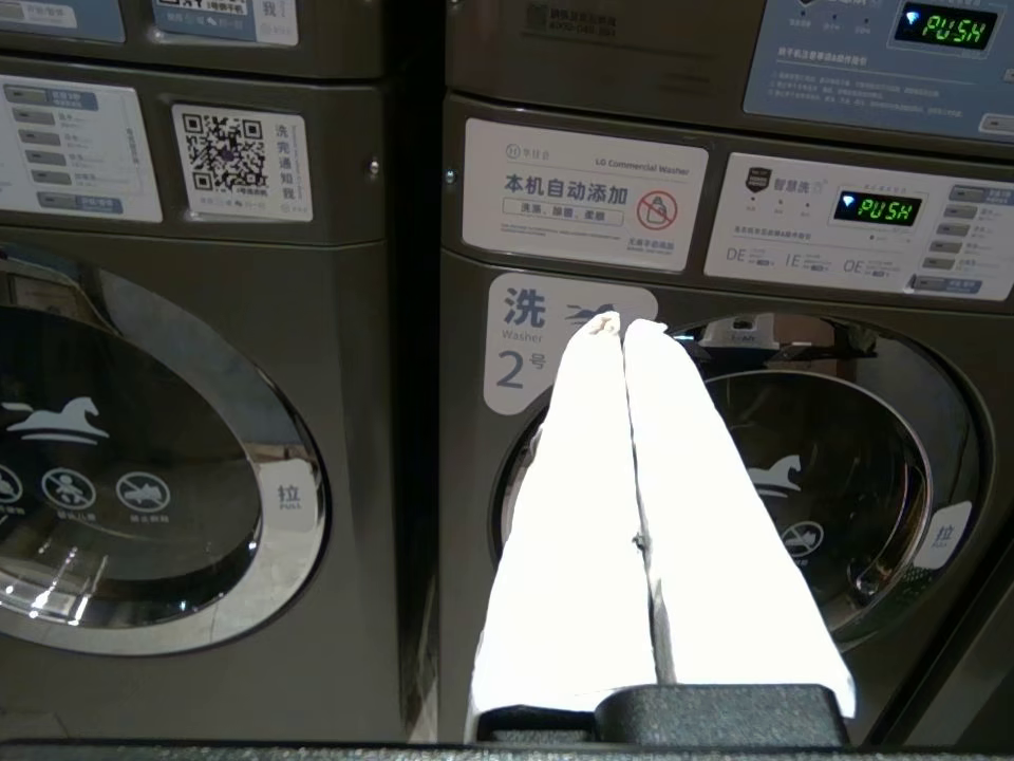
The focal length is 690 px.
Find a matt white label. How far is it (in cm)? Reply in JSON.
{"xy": [579, 197], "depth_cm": 56.7}
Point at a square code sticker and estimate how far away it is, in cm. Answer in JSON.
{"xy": [241, 146], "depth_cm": 54.9}
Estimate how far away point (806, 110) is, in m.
0.524
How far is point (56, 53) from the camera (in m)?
0.499
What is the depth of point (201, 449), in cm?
72.1
